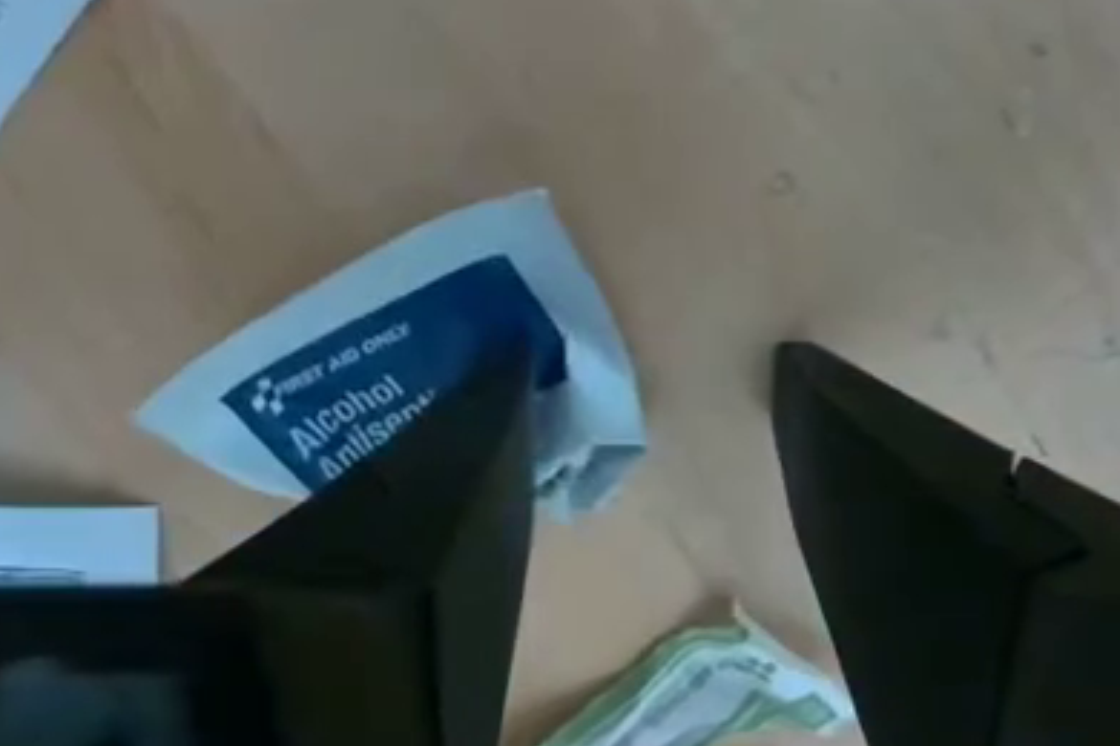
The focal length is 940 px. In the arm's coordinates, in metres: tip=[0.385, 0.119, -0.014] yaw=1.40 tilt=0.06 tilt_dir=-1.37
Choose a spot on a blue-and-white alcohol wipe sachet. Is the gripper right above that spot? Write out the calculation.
Blue-and-white alcohol wipe sachet: pixel (406, 380)
Where the gripper would land: (680, 397)
Offset right in the picture: about -0.031 m
Offset up in the picture: about 0.004 m
Picture right, in the arm's axes = (cos(yaw), sin(yaw)) = (cos(1.40), sin(1.40)) = (0.170, 0.985)
Picture up, in the arm's axes = (-sin(yaw), cos(yaw)) = (-0.985, 0.170)
Move = offset right * picture right + offset up * picture up = -0.031 * (0.170, 0.985) + 0.004 * (-0.985, 0.170) = (-0.009, -0.030) m
Target = tip + move = (0.385, 0.119) + (-0.009, -0.030) = (0.376, 0.089) m
Length of the move = sqrt((-0.009)^2 + (-0.030)^2) = 0.031 m
Lined up (within 0.02 m)? 0.031 >= 0.02, so no
